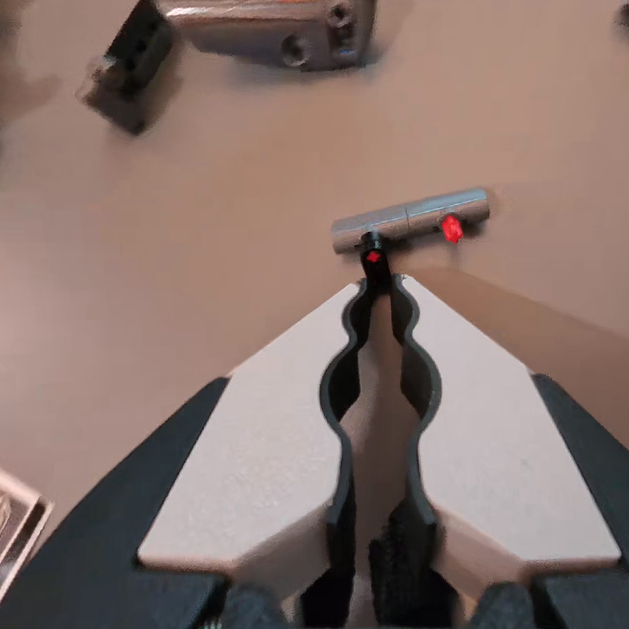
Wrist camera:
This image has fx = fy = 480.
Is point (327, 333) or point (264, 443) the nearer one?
Point (264, 443)
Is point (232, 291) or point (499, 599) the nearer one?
Point (499, 599)
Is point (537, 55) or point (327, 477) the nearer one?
Point (327, 477)
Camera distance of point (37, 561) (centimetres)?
6.8cm
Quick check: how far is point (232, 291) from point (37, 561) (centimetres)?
10.9cm
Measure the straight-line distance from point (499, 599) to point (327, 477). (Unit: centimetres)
2.9cm
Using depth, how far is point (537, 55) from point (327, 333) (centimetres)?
11.9cm
